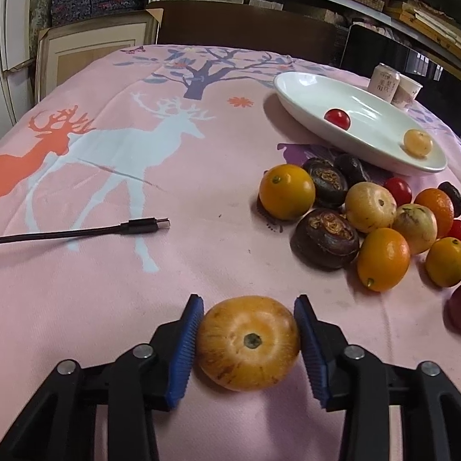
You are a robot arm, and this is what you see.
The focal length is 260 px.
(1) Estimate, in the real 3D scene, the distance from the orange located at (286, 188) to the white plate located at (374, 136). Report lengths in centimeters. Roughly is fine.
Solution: 23 cm
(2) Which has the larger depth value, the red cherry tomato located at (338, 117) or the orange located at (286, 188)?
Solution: the red cherry tomato
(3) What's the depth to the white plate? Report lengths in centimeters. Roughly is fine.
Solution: 31 cm
